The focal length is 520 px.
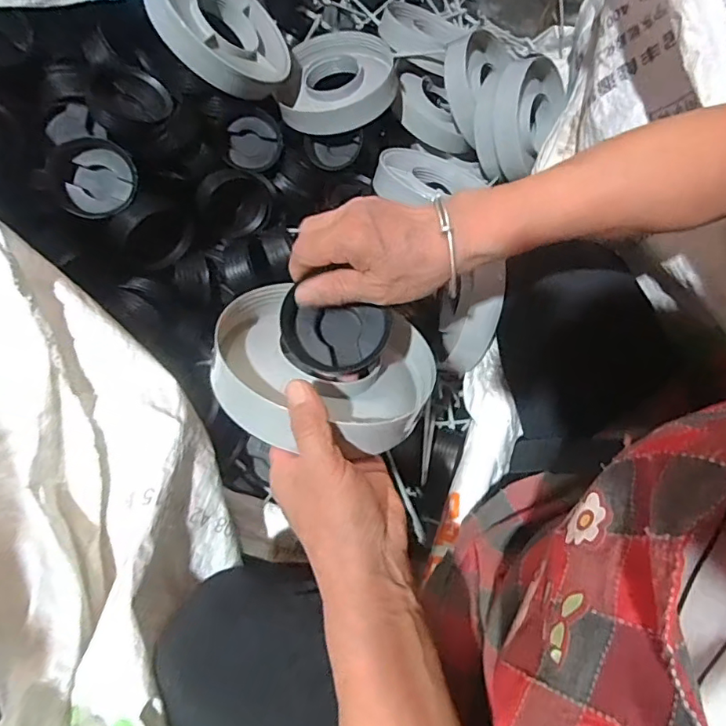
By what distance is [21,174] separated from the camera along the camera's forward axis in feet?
1.780

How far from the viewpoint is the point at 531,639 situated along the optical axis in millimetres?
256

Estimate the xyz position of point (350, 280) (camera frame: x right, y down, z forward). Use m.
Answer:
(-0.006, -0.055, 0.339)

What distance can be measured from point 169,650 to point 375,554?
0.170 metres

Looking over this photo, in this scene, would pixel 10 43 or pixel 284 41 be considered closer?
pixel 10 43

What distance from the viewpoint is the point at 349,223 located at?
0.317m

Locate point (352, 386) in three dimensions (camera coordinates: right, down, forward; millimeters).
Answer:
(-5, 15, 363)

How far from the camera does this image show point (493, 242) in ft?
1.035

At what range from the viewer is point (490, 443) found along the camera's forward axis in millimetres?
520

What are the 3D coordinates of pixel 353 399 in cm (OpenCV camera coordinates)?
(-0.4, 2.4, 36.0)

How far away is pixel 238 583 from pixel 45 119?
0.496 metres

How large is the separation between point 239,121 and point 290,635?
563 mm

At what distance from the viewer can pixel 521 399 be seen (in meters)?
0.521

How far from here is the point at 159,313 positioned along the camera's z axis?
535 millimetres

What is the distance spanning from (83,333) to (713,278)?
54.0 cm

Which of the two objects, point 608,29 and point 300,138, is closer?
point 608,29

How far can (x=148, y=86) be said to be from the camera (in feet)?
1.852

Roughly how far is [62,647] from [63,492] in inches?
4.45

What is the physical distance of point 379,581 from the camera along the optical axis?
0.940 ft

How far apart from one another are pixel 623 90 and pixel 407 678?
0.545 metres

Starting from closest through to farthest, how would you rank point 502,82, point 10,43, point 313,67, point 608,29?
point 608,29 → point 10,43 → point 502,82 → point 313,67

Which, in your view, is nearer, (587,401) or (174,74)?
(587,401)

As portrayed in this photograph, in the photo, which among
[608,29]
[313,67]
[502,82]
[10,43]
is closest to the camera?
[608,29]
